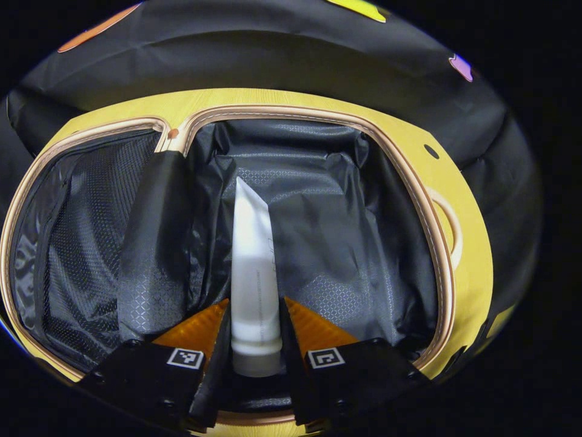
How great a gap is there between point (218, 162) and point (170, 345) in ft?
0.62

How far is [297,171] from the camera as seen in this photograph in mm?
211

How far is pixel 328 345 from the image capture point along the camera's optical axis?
0.255ft

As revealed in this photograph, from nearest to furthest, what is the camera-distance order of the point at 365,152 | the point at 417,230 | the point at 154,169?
the point at 154,169 → the point at 417,230 → the point at 365,152

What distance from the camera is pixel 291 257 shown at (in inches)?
6.94

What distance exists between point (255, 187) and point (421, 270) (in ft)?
0.63

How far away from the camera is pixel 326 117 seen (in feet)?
0.60

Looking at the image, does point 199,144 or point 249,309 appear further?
point 199,144

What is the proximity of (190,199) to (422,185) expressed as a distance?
213mm

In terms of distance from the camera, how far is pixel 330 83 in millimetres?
310

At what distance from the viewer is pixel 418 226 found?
156mm

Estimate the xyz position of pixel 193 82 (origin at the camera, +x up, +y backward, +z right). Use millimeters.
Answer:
(319, -259, -180)

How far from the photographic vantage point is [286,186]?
0.20 m

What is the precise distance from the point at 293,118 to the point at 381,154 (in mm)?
106

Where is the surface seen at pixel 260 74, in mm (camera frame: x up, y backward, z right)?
(324, -277, -44)

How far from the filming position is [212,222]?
0.16 metres

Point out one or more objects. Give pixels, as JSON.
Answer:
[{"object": "white tube", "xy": [251, 273]}, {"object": "open suitcase", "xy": [436, 243]}]

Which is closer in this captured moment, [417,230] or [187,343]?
[187,343]
